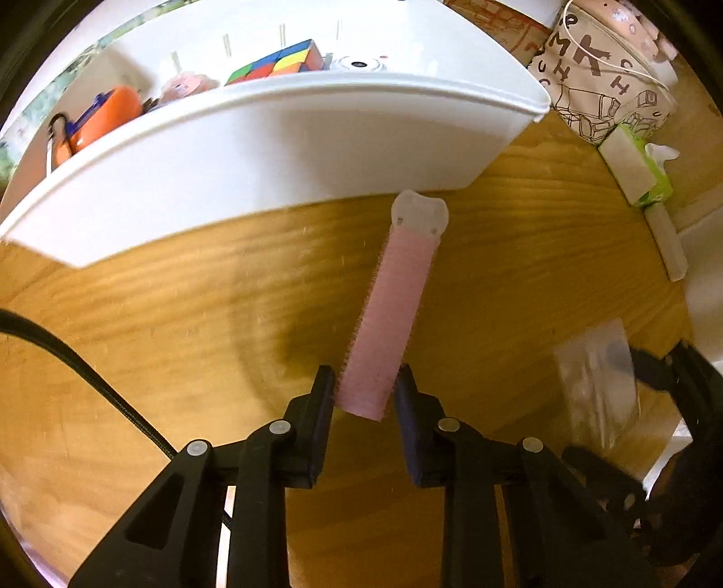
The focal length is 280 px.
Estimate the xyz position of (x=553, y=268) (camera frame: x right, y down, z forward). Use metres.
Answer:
(0.132, -0.023, 0.157)

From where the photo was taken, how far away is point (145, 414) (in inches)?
4.13

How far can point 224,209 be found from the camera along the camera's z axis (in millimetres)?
128

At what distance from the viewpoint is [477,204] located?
0.160 meters

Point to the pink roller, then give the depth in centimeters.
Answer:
[393,308], 10.8 centimeters

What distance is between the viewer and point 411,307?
10.9 cm

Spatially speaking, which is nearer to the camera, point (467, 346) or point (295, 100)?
point (295, 100)

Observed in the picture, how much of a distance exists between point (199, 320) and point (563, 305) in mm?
219

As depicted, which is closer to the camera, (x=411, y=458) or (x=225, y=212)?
(x=411, y=458)

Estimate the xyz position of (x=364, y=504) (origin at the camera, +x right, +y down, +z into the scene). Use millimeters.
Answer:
(1, 98, 110)

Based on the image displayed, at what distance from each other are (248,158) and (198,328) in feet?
0.275

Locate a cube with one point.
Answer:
(275, 61)

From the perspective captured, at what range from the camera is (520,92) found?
92 mm

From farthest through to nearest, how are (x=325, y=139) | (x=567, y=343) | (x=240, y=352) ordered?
(x=567, y=343)
(x=240, y=352)
(x=325, y=139)

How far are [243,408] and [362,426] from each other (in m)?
0.056

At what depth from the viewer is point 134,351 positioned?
0.112 metres

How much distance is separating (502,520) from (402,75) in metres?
0.213

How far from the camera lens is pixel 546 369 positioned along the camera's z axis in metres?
0.138

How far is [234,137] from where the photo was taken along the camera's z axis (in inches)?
3.23
